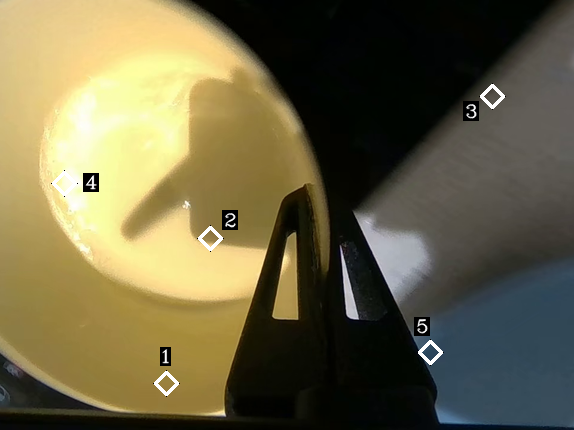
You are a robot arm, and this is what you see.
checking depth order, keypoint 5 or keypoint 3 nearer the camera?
keypoint 3
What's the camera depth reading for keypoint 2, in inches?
6.4
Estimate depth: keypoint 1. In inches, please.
6.2
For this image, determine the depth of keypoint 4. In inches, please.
6.2
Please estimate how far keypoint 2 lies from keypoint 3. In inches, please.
4.8
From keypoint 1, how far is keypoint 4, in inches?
3.7
